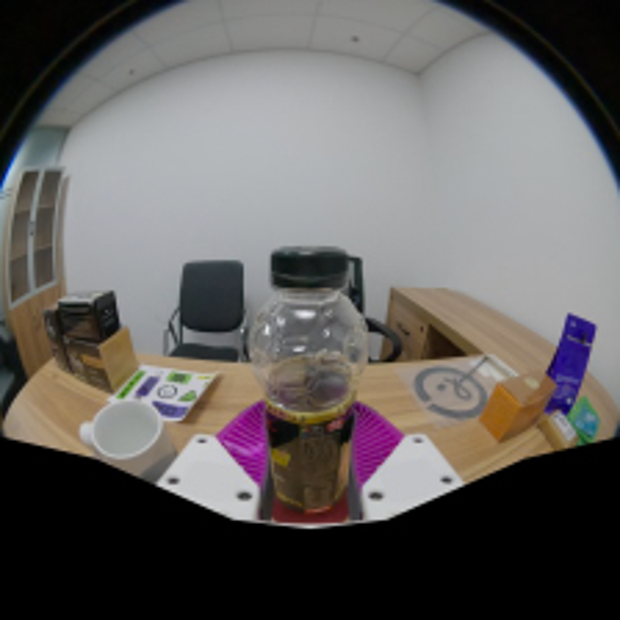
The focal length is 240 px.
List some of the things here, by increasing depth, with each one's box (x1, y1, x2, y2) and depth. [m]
1. sticker sheet: [108, 365, 216, 421], 0.345 m
2. clear plastic bag: [396, 354, 515, 426], 0.380 m
3. wooden cabinet: [388, 288, 465, 363], 0.930 m
4. black office chair: [343, 255, 401, 363], 1.122 m
5. black office chair: [163, 260, 246, 363], 1.242 m

